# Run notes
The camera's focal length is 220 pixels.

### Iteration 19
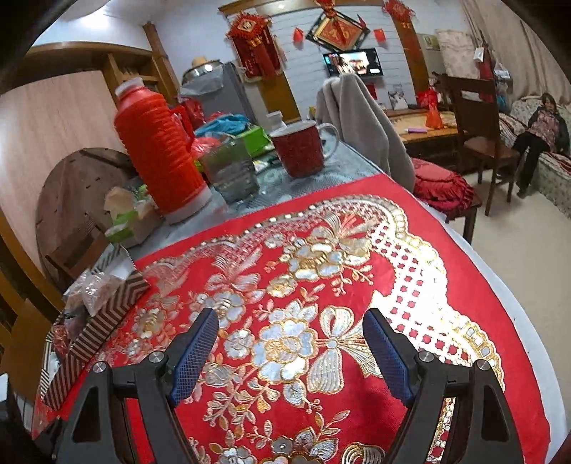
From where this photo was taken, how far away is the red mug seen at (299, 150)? About 34.3 cm
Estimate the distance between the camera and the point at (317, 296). About 18.0 cm
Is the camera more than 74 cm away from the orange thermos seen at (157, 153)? No

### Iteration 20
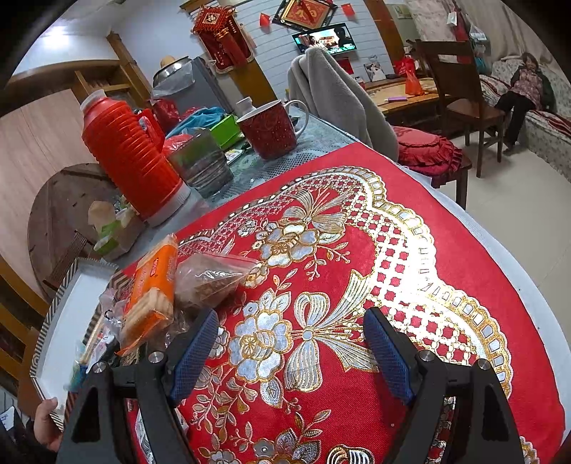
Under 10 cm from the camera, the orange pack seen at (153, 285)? No
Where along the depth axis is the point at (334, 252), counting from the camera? About 16.8 cm
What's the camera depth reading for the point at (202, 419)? About 11.7 cm

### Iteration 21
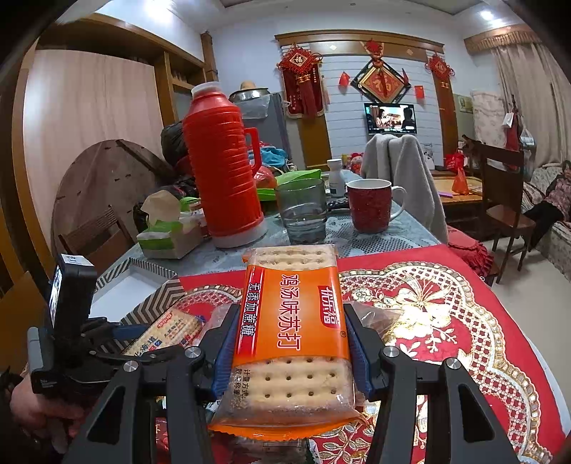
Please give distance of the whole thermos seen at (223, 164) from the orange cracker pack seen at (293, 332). About 37.0 cm
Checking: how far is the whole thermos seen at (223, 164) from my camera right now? About 38.1 cm
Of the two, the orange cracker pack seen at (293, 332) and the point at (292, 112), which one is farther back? The point at (292, 112)
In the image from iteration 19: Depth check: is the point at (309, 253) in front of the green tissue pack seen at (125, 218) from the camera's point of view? Yes
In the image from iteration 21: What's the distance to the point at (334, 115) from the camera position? About 240.0 cm
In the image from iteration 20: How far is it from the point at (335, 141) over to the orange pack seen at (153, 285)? About 31.7 cm
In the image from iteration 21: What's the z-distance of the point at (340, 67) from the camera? About 204.1 cm
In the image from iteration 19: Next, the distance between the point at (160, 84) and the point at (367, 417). About 313.7 cm
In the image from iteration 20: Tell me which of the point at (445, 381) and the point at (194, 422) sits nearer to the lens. The point at (445, 381)
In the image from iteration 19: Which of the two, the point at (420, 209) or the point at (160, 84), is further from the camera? The point at (160, 84)
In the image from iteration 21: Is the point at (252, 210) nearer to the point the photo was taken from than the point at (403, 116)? Yes
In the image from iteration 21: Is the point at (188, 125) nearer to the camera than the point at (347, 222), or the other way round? The point at (188, 125)
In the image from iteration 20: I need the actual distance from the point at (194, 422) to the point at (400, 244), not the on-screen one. About 20.2 cm
